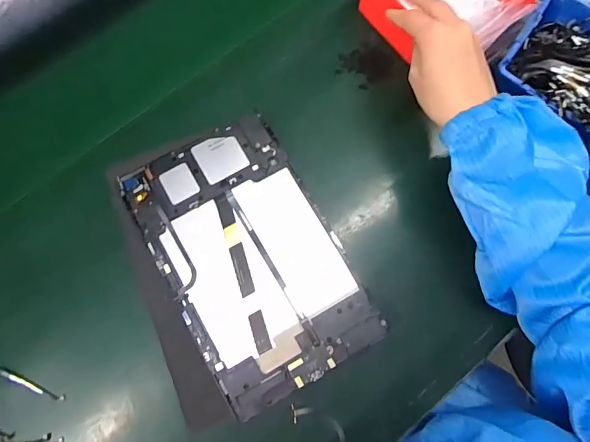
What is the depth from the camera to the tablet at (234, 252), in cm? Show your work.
Edge pixels: (191, 137), (290, 394)
Real size across the line of sight ≈ 24.5 cm
Apparent size = √((290 − 191)² + (394 − 137)²) = 275 px
Focal length ≈ 430 px
Depth = focal length × real size ÷ apparent size = 430 × 24.5 ÷ 275 = 38.3 cm
